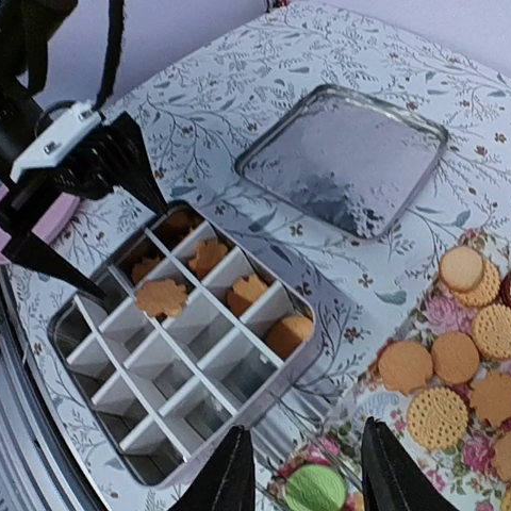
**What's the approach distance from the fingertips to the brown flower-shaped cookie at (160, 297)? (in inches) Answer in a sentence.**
To be level with the brown flower-shaped cookie at (160, 297), the gripper must still advance 6.4 in.

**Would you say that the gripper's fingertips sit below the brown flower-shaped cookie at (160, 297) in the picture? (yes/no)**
Yes.

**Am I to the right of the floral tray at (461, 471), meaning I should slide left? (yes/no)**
no

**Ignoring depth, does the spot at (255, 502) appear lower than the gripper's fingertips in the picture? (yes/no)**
Yes.

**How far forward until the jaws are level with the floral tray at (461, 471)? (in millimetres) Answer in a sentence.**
The approach-axis offset between the TCP and the floral tray at (461, 471) is 67 mm.

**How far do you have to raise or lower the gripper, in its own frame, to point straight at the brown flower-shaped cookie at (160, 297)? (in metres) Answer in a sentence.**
In the gripper's own frame, the vertical correction needed to align with the brown flower-shaped cookie at (160, 297) is 0.056 m down.

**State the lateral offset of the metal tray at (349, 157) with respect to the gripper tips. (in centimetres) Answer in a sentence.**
The left-right offset of the metal tray at (349, 157) with respect to the end effector is 5.1 cm to the right.

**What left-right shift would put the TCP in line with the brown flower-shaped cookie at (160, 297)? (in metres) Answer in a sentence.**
Relative to the jaws, the side-to-side position of the brown flower-shaped cookie at (160, 297) is 0.111 m to the left.

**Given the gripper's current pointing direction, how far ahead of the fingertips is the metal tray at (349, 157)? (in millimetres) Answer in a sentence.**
The along-axis distance from the fingertips to the metal tray at (349, 157) works out to 325 mm.

